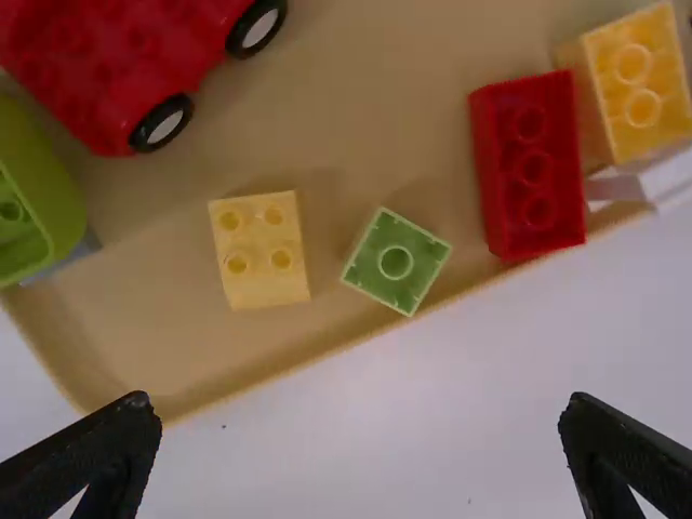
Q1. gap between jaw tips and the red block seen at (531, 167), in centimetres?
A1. 11.7 cm away.

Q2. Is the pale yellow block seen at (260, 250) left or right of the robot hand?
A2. Pretty sure it's left.

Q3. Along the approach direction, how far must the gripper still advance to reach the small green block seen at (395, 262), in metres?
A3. The small green block seen at (395, 262): 0.080 m.

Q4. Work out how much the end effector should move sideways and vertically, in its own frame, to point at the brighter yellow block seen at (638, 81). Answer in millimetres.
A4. Go 102 mm right and 65 mm up.

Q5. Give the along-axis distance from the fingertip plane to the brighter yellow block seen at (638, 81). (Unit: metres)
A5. Around 0.095 m forward.

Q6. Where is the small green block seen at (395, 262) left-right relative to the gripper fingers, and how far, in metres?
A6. Around 0.015 m right.

